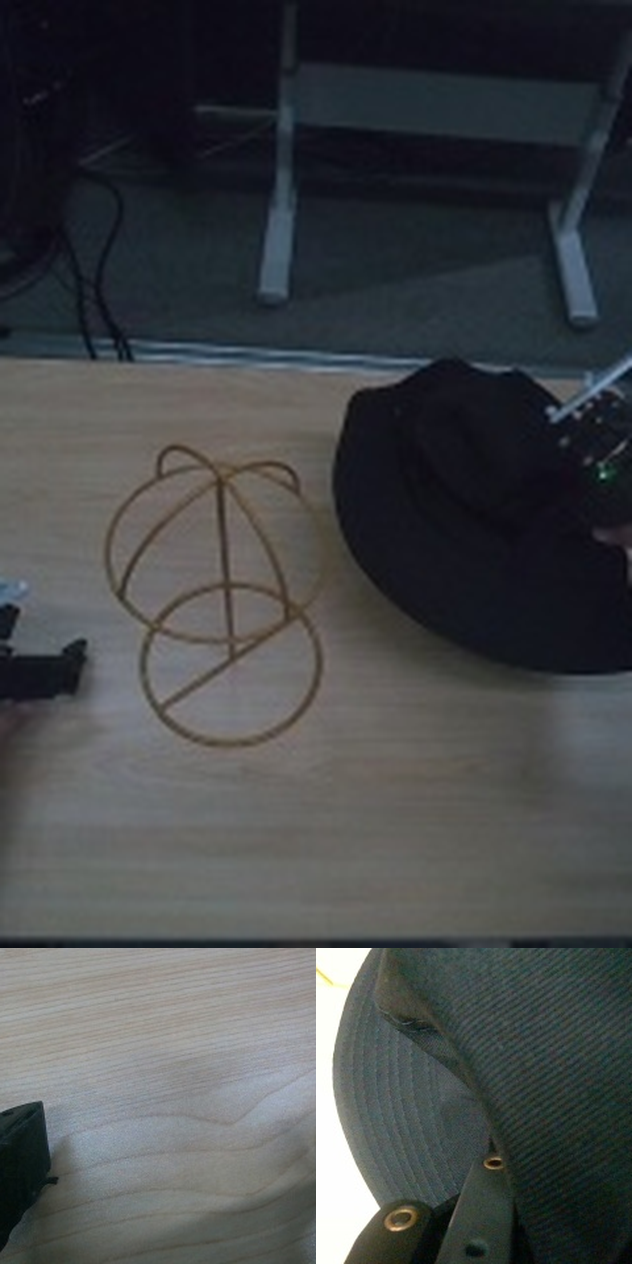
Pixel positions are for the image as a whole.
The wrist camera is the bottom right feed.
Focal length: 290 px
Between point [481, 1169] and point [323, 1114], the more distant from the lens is point [323, 1114].
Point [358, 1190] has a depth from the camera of thirty centimetres.
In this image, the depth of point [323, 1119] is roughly thirty-one centimetres.
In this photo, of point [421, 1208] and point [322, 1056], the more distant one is point [322, 1056].
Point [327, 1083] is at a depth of thirty-one centimetres.
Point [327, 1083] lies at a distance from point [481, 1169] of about twenty-eight centimetres.
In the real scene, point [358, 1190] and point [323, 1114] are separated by nine centimetres, point to point.
